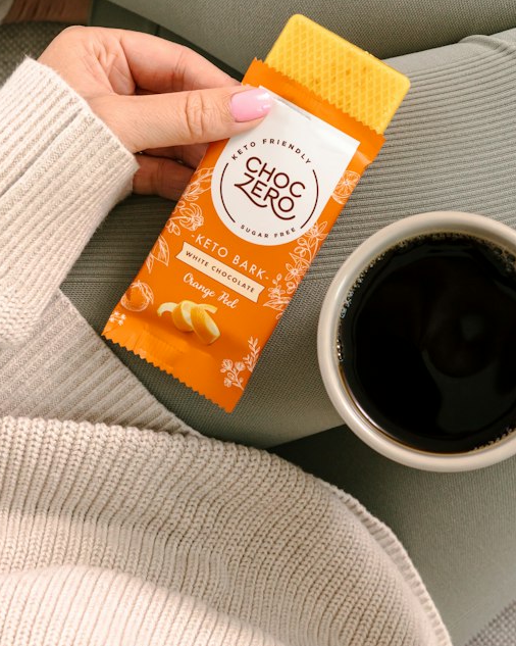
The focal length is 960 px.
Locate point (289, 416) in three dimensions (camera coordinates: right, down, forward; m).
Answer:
(0.02, 0.06, 0.66)

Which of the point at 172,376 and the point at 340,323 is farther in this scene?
the point at 172,376

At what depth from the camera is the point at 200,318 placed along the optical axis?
24.4 inches

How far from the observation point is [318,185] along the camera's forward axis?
0.60 metres

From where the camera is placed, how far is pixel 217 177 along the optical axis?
2.01ft

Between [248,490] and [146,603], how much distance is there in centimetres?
12

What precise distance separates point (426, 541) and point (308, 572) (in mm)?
136

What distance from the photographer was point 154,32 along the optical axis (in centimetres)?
83

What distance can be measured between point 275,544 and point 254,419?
86 mm

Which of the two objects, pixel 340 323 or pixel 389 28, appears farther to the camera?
pixel 389 28

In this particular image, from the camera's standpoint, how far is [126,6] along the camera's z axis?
774 millimetres

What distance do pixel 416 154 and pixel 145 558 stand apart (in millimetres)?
316

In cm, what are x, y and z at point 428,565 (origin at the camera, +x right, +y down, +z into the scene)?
(14, 19, 76)

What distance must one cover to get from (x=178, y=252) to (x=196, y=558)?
0.66ft

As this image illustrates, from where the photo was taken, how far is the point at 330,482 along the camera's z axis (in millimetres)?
757

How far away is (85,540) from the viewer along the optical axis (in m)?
0.63

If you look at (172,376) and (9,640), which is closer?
(9,640)

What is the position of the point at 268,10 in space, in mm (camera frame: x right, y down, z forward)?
(8, -226, 699)

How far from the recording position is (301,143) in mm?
593

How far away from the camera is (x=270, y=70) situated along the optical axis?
0.60 meters

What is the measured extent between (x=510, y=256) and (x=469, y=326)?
6 centimetres
